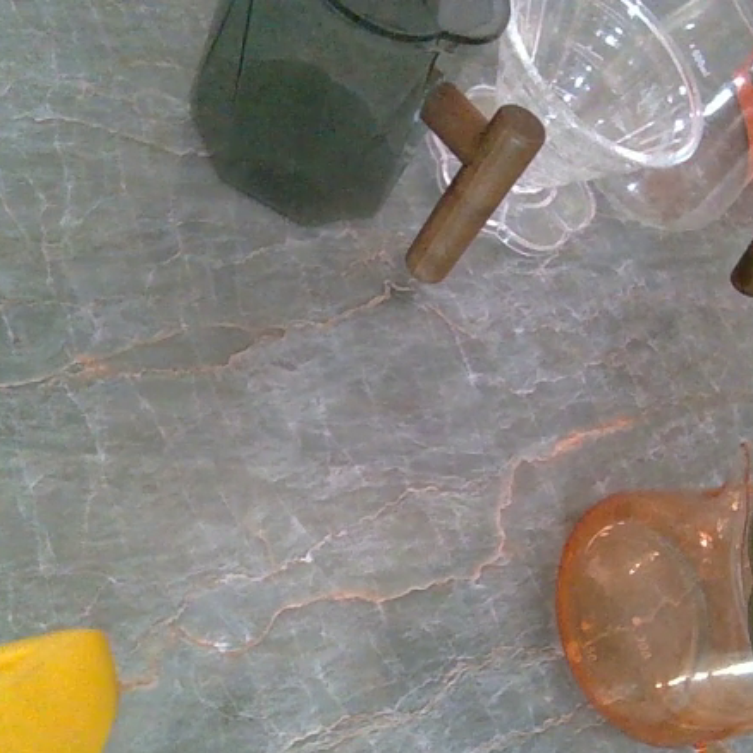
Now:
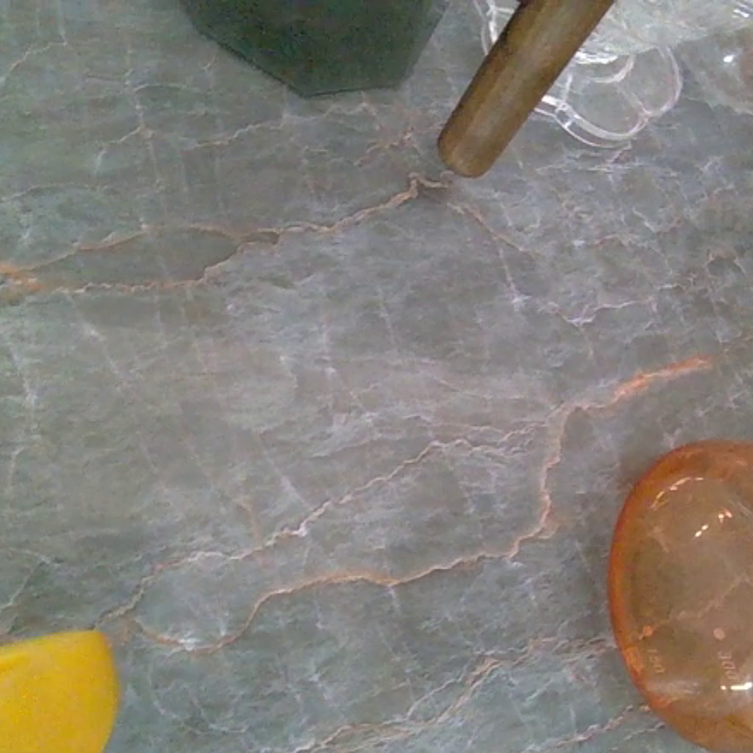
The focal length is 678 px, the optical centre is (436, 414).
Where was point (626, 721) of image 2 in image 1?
[576, 717]
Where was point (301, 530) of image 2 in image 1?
[307, 557]
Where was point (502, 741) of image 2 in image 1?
[473, 731]
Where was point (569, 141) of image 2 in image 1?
[509, 252]
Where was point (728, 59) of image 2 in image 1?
[631, 187]
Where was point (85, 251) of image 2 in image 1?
[140, 345]
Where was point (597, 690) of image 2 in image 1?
[550, 690]
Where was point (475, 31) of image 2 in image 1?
[431, 171]
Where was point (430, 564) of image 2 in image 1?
[410, 585]
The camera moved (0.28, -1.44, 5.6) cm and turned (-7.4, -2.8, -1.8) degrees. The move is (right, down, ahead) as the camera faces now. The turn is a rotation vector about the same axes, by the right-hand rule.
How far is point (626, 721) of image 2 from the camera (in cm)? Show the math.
Same point in image 1: (576, 717)
Lens distortion: small
Corrected for the turn = (576, 717) rotated by (7.4, 2.8, 1.8) degrees = (595, 624)
Shift in y = 624 − 721 = -97 px
Pixels from centre = 624 − 414 = 210 px
Depth = (focal length × move down − pixels from centre × move ahead) / shift = (678 × (-1.44) − 210 × 5.6) / (-97) = (-976.32 − 1176) / (-97) = -2152.32 / (-97) = 22.2 cm
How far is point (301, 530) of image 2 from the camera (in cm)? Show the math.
Same point in image 1: (307, 557)
Lens distortion: small
Corrected for the turn = (307, 557) rotated by (7.4, 2.8, 1.8) degrees = (340, 463)
Shift in y = 463 − 530 = -67 px
Pixels from centre = 463 − 414 = 49 px
Depth = (focal length × move down − pixels from centre × move ahead) / shift = (678 × (-1.44) − 49 × 5.6) / (-67) = (-976.32 − 274.4) / (-67) = -1250.72 / (-67) = 18.7 cm
